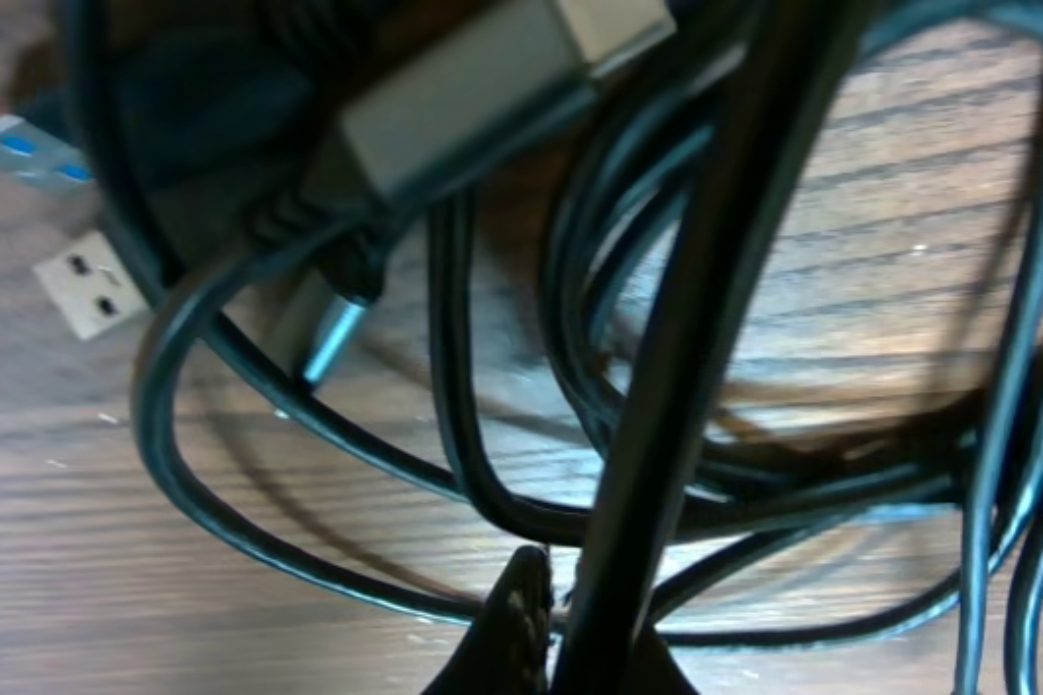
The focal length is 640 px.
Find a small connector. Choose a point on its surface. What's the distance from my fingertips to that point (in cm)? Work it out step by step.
Where the fingertips would meet: at (565, 581), depth: about 9.5 cm
Small connector: at (83, 275), depth: about 9.3 cm
Forward = object depth - fingertip depth = 9.3 - 9.5 = -0.2 cm
Right of the fingertips: about -7.1 cm
Down from the fingertips: about -4.5 cm
Total distance = sqrt(forward^2 + right^2 + down^2) = sqrt((-0.2)^2 + (-7.1)^2 + (-4.5)^2) = 8.4 cm
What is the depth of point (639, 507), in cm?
6.9
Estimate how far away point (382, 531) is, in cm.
13.7
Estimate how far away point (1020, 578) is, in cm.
13.2
